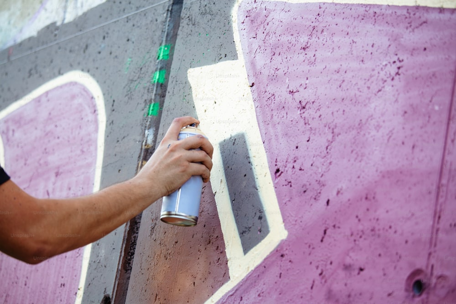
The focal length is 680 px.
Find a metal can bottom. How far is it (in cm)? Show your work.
Position in the image: (178, 218)
Edge pixels: (160, 216), (197, 221)
Apparent span = √((197 - 160)² + (221 - 216)²) = 37 px
Physical span ≈ 6.5 cm
Distance from the camera = focal length · physical span / apparent span = 680 · 6.5 / 37 = 119.5 cm
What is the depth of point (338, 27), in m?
1.234
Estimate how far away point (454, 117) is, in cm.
106.4
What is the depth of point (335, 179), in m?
1.164
